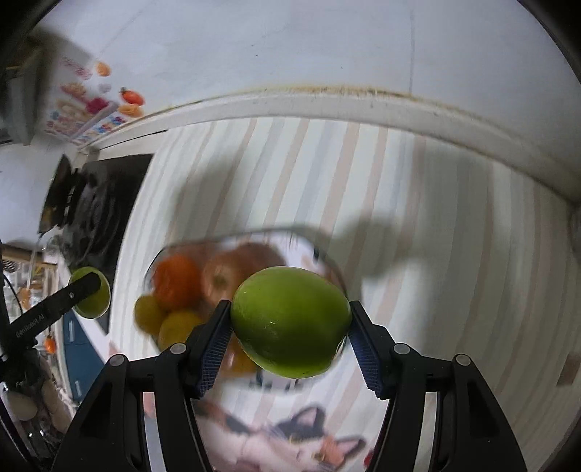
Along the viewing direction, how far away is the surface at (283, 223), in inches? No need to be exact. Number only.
9

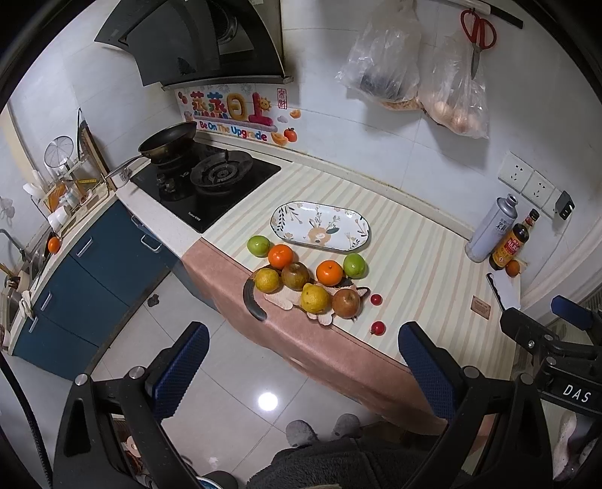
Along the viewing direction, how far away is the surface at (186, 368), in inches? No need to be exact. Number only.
3

